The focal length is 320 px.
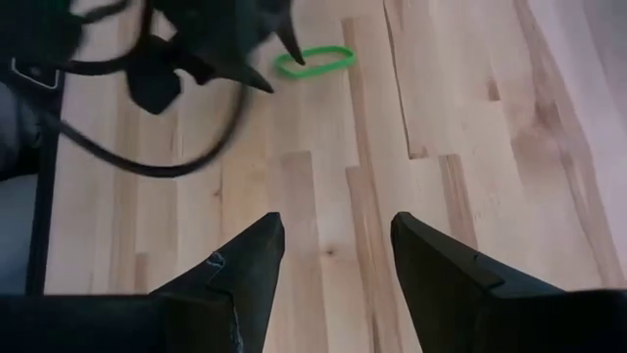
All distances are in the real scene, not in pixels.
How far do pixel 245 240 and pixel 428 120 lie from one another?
24.9cm

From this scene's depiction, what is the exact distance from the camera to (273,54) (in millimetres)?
327

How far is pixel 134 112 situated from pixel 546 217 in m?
0.400

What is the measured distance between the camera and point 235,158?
0.309m

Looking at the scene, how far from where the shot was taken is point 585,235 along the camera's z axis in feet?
0.818

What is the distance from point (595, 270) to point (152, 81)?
36.2 cm

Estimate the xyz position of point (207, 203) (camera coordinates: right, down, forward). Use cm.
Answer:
(-9.9, 2.8, 30.3)

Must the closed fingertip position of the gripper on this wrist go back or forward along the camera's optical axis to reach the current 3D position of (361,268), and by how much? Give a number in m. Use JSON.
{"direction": "forward", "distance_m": 0.161}

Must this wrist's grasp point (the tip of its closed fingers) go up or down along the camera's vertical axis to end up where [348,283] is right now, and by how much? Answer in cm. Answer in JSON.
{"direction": "down", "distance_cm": 7.4}

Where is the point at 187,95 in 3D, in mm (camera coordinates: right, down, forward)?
(-129, -81, 332)

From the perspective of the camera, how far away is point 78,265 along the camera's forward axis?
0.310 metres

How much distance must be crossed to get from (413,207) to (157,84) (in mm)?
225

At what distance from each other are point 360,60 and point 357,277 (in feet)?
0.665

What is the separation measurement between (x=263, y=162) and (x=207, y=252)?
0.321 ft

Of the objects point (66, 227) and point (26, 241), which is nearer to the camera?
point (66, 227)

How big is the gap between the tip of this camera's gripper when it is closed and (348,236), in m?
0.173

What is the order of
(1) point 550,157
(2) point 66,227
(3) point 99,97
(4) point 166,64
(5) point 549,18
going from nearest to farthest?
1. (4) point 166,64
2. (1) point 550,157
3. (5) point 549,18
4. (2) point 66,227
5. (3) point 99,97

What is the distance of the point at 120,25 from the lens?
365mm

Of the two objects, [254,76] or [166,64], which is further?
[254,76]

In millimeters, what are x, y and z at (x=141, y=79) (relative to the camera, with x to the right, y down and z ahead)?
(-122, -67, 228)

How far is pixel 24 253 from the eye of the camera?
34.6 cm

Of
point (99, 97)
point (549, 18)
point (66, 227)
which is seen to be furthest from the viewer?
point (99, 97)

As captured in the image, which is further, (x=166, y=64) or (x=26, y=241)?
(x=26, y=241)

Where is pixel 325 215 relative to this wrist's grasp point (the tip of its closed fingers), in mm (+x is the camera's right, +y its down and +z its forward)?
(2, 18, 175)

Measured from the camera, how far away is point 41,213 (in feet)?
1.073

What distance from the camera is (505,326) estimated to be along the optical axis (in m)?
0.055

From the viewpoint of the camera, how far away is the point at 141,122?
33.4 cm
